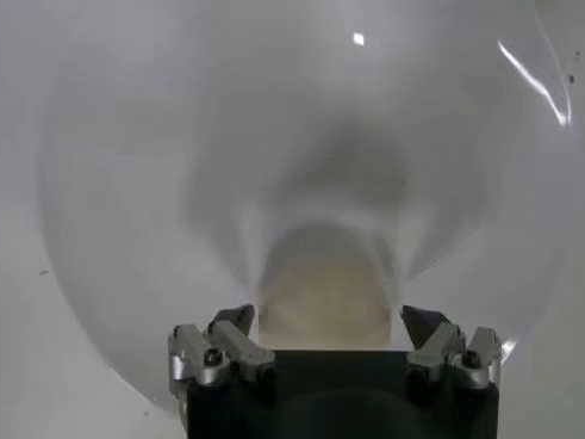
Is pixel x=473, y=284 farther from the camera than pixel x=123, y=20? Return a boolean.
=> true
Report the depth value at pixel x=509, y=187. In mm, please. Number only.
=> 248
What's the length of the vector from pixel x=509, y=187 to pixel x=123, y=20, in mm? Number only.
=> 252
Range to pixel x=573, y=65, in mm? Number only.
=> 250
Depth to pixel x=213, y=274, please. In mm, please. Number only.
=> 240
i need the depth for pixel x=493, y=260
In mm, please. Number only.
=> 254
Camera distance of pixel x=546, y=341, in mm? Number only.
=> 266
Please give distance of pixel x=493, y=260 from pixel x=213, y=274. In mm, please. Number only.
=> 183
